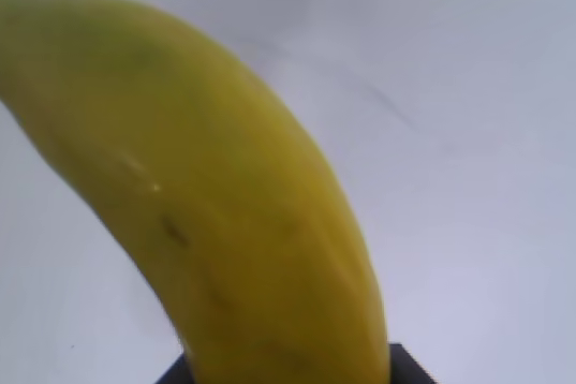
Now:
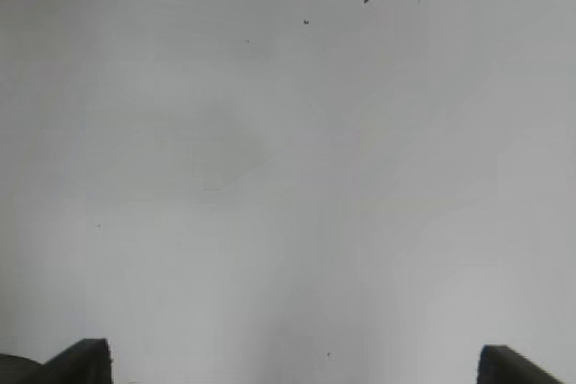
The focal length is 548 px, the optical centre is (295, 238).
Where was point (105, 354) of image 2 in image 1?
on the gripper
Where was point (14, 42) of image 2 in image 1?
out of view
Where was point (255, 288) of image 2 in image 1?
out of view
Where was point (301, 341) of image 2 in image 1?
out of view
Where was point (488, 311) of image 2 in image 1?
out of view
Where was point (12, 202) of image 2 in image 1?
out of view
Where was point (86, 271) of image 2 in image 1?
out of view
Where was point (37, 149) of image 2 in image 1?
out of view
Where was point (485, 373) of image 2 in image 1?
on the gripper
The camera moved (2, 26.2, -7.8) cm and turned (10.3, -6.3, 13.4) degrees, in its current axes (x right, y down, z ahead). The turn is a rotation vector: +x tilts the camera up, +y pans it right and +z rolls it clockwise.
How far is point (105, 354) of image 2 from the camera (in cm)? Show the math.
Same point in image 1: it moves with the camera, so can't triangulate
Depth ≈ 11.6 cm
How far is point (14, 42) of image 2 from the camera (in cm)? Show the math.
Same point in image 1: out of view, so can't triangulate
Depth ≈ 34.4 cm
